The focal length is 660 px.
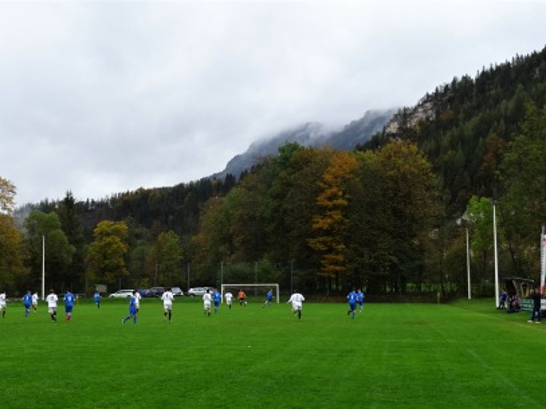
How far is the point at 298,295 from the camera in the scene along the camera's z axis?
124ft

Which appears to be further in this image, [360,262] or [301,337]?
[360,262]

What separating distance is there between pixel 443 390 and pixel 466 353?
7038 mm

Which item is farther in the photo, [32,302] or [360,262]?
[360,262]

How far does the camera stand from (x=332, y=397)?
11.1m

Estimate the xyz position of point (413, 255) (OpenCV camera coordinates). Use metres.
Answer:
(16.27, 5.91, 77.32)

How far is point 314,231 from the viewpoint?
79.4m

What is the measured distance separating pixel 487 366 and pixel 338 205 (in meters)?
62.3

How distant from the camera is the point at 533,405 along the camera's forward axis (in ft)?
35.1

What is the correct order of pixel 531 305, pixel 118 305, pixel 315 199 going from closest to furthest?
pixel 531 305
pixel 118 305
pixel 315 199

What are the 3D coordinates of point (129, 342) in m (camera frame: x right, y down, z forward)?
(-4.76, 4.59, 21.53)

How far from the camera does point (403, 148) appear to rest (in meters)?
78.7

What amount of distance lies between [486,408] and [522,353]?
9.28 meters

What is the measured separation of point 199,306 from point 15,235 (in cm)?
2283

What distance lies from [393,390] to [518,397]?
206 centimetres

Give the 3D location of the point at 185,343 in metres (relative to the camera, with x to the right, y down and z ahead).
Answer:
(-2.82, 4.52, 21.11)

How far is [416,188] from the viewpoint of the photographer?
76.6m

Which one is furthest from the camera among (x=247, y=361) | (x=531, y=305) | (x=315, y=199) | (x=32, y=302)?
(x=315, y=199)

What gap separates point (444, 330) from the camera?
1104 inches

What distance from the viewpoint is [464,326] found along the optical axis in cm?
3095

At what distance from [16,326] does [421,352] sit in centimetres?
2067

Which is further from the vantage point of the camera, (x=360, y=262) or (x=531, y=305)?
(x=360, y=262)

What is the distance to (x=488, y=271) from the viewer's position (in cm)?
8148
